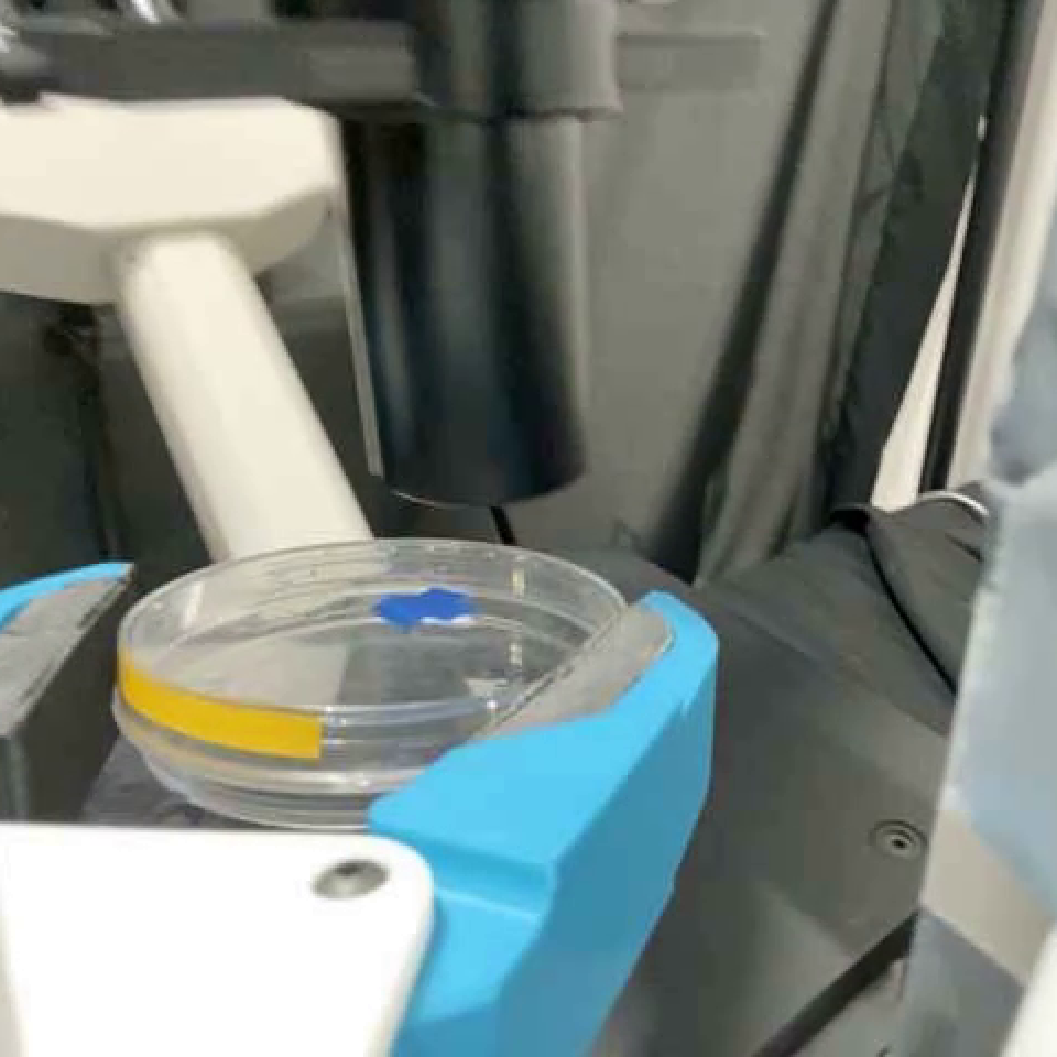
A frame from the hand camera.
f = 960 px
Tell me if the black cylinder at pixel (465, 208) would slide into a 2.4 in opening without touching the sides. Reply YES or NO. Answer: YES
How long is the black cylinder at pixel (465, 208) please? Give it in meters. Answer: It comes to about 0.069 m.
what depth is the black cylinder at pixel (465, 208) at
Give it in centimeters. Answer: Its depth is about 16.7 cm.
